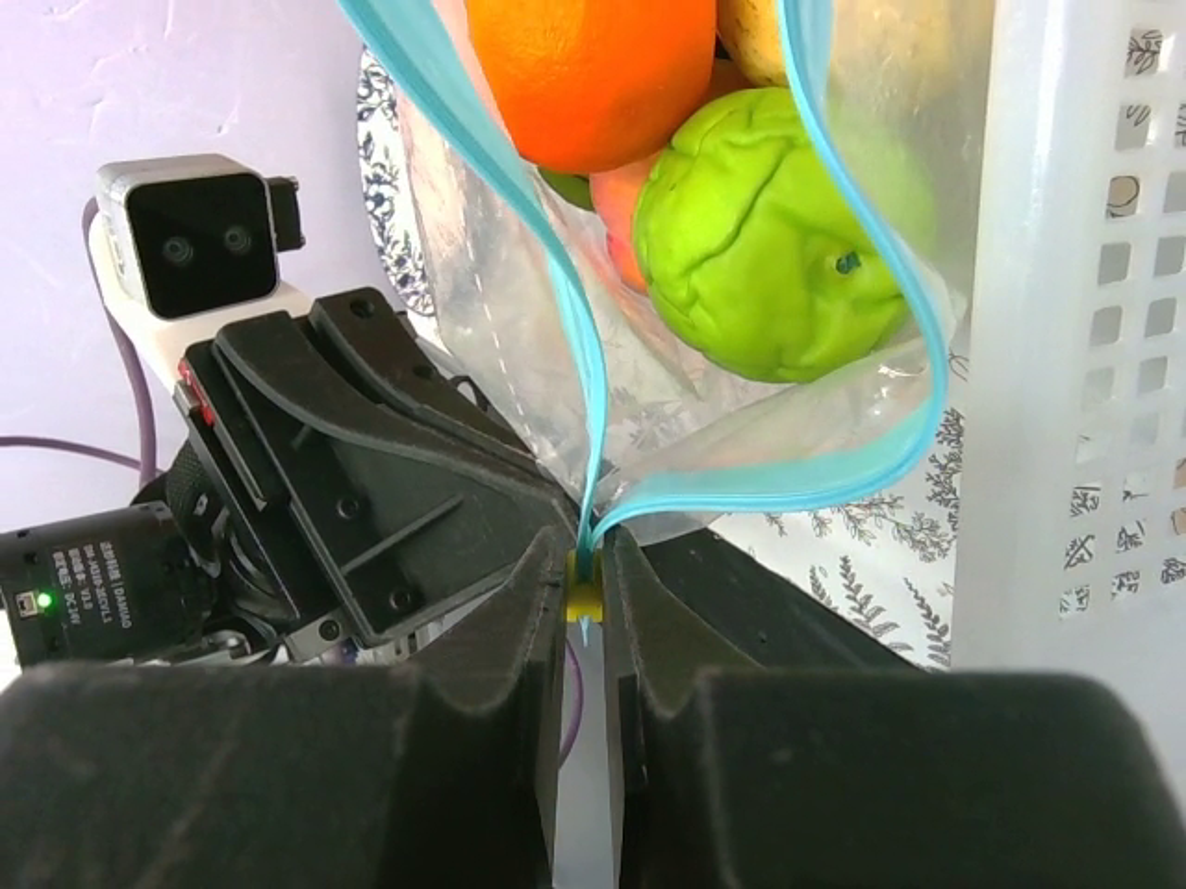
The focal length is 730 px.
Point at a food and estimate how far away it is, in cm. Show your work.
Position in the image: (764, 273)
Opposite edges: (681, 128), (821, 375)
Span in the image = sqrt((821 - 681)**2 + (375 - 128)**2) = 284 px
Real span ~ 6.4 cm
Depth = focal length * real span / span in the image = 730 * 6.4 / 284 = 16.5 cm
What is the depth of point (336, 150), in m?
0.625
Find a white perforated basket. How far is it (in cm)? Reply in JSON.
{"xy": [1072, 519], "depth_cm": 13.1}
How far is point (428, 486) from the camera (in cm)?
18.3
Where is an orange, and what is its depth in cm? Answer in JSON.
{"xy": [595, 82], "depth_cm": 15.3}
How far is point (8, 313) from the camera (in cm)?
53.8
